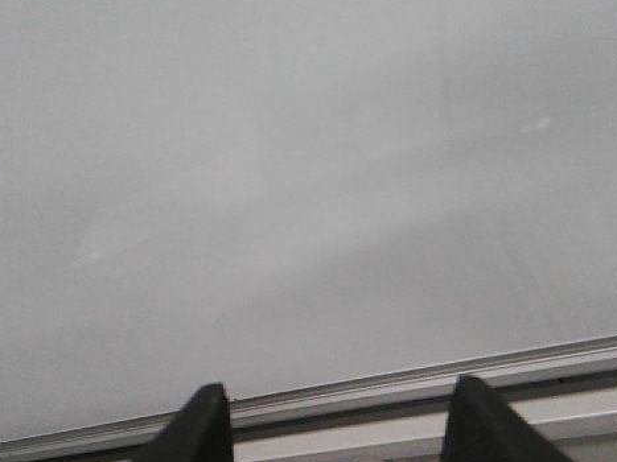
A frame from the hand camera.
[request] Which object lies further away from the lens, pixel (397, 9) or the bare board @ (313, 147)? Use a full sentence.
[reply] Of the pair pixel (397, 9) and the bare board @ (313, 147), the one farther out is the bare board @ (313, 147).
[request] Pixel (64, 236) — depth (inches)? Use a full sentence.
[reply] The distance from the camera to pixel (64, 236) is 10.7 inches.
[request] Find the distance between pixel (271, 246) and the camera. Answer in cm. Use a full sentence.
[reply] Pixel (271, 246) is at a depth of 26.2 centimeters.
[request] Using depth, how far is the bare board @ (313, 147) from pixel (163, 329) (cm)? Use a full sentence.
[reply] The direct distance between the bare board @ (313, 147) and pixel (163, 329) works out to 13.2 centimeters.
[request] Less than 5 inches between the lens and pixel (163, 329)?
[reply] no
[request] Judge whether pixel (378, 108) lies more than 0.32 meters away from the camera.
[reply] no
